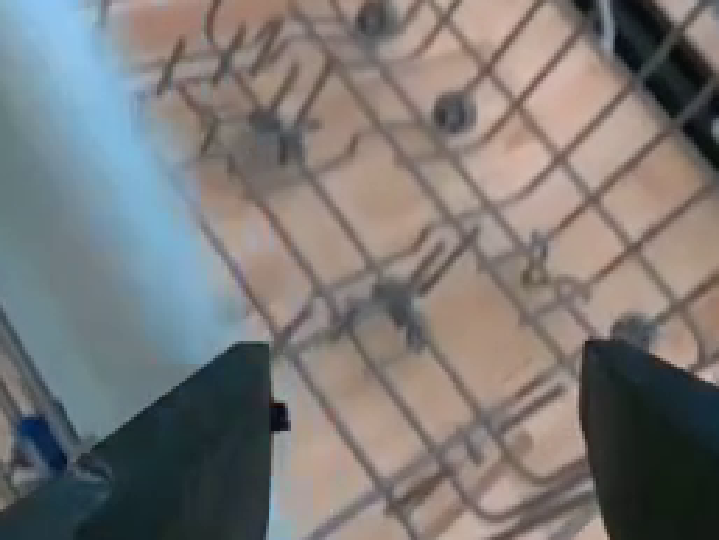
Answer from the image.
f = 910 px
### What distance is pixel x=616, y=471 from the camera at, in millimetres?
95 mm

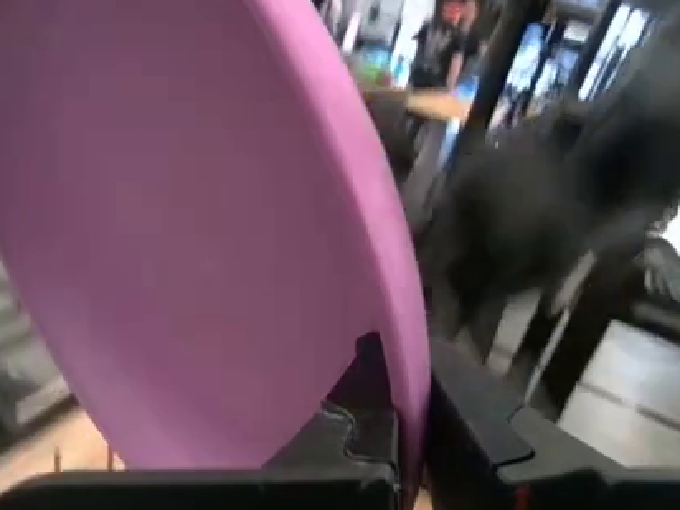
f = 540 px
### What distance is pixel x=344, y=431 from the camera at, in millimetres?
66 mm

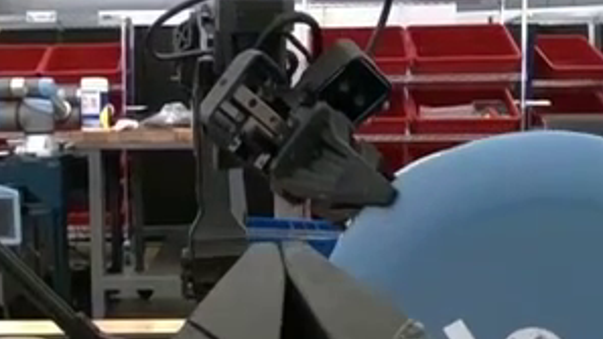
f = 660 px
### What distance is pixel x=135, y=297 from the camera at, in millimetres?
2933 mm

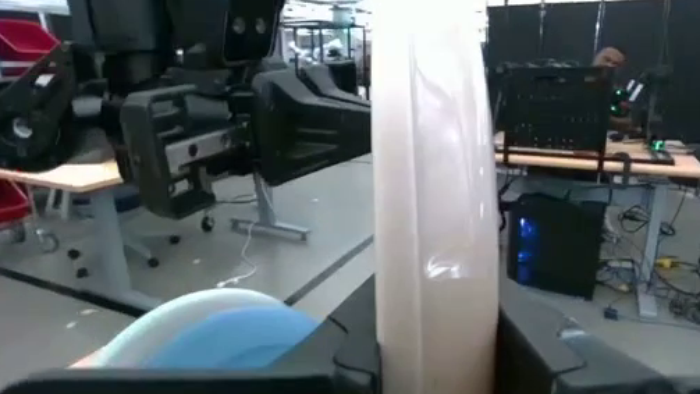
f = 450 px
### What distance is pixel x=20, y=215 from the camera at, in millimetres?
3058 mm

